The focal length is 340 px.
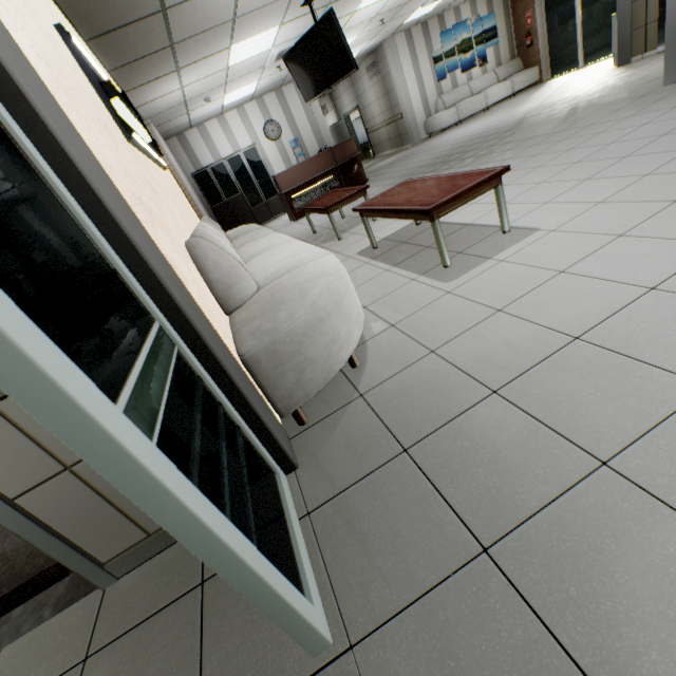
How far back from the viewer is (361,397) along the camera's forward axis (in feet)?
6.34

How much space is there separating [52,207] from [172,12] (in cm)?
500

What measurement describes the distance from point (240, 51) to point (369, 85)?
29.0ft

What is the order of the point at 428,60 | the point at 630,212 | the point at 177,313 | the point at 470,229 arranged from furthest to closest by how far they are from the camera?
1. the point at 428,60
2. the point at 470,229
3. the point at 630,212
4. the point at 177,313

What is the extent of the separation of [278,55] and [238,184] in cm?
398

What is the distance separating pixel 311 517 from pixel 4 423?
1.19m

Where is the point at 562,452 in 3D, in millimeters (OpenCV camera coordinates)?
(812, 415, 1223)

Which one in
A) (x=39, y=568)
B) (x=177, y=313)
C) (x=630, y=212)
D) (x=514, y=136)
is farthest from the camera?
(x=514, y=136)

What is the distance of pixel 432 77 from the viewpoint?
12.0 meters

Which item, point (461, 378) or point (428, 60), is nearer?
point (461, 378)

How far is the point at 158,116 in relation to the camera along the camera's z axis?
7.66 m

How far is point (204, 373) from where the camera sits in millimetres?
1326

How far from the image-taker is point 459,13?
1155 cm

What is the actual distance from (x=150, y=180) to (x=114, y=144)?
0.71 m

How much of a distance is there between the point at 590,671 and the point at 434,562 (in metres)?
0.42

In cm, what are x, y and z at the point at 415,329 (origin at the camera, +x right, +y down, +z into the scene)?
(53, -6, 229)

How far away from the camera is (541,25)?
37.9 ft

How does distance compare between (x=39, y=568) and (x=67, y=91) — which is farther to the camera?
(x=39, y=568)

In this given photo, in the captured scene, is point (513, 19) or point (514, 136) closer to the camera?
point (514, 136)

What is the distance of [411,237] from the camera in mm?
3947

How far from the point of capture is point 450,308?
232 centimetres

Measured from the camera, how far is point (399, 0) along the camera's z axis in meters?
7.88

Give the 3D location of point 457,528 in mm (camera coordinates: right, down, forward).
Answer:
(410, 652, 1156)
